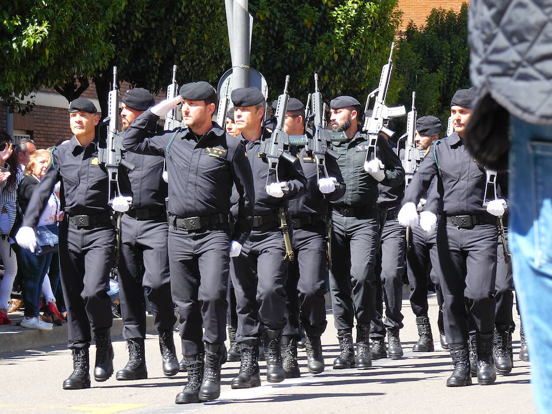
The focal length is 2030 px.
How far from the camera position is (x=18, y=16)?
2475cm

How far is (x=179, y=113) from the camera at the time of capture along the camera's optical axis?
19.9m

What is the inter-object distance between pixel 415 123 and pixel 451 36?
49219mm

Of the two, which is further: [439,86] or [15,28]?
[439,86]

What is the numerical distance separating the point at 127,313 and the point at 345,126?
330 cm

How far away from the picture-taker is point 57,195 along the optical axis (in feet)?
71.7

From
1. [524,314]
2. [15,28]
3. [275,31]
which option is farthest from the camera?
[275,31]

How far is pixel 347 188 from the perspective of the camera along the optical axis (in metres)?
17.5

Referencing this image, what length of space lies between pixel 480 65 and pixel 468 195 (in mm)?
10628

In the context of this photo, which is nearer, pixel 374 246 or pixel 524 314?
pixel 524 314

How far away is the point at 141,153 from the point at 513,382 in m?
3.22

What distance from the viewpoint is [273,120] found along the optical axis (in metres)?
16.9

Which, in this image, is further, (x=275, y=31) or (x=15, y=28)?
(x=275, y=31)

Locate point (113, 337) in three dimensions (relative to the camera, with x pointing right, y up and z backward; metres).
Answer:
(-1.78, -1.42, -22.19)

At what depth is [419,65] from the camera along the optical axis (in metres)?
70.0

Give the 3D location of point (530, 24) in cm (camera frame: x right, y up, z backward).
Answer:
(46, 33, -365)

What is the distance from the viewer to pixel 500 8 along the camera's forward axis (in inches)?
148

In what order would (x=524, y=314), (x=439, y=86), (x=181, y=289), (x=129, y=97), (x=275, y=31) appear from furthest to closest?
(x=439, y=86), (x=275, y=31), (x=129, y=97), (x=181, y=289), (x=524, y=314)

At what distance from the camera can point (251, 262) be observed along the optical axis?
1512 centimetres

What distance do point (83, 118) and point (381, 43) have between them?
31574 mm

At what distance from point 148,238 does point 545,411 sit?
11.6 m

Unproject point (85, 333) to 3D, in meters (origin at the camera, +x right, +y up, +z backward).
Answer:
(-1.38, -0.91, -14.67)

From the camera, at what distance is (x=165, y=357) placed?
15.7 m
